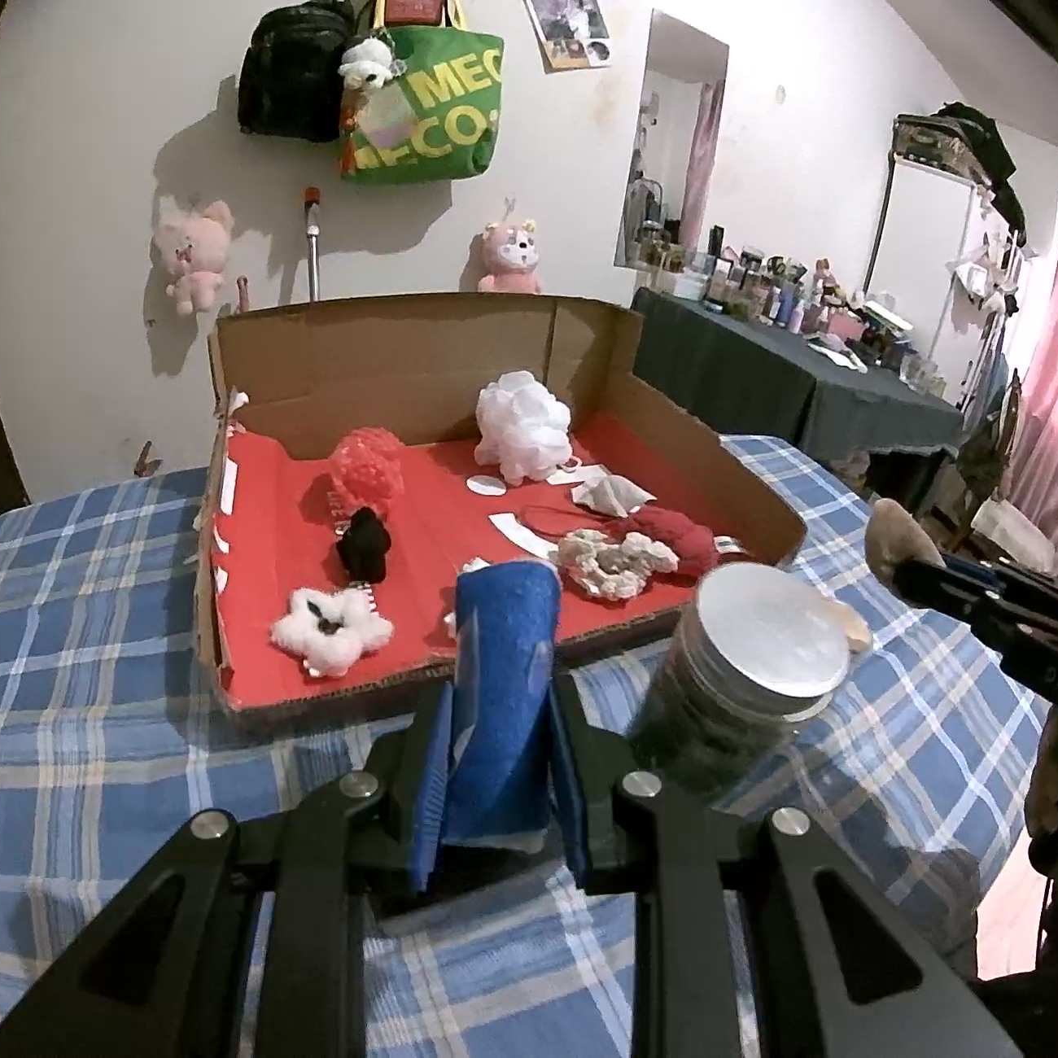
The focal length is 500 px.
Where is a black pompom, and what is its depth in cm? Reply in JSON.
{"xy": [360, 546], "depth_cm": 28.9}
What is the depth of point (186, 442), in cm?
112.0
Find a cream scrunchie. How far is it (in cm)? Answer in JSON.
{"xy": [614, 562], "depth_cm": 31.9}
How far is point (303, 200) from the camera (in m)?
0.841
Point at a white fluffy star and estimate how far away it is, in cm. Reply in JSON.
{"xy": [328, 631], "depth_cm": 25.8}
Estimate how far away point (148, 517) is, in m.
0.332
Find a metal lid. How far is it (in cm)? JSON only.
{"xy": [765, 644], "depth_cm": 13.1}
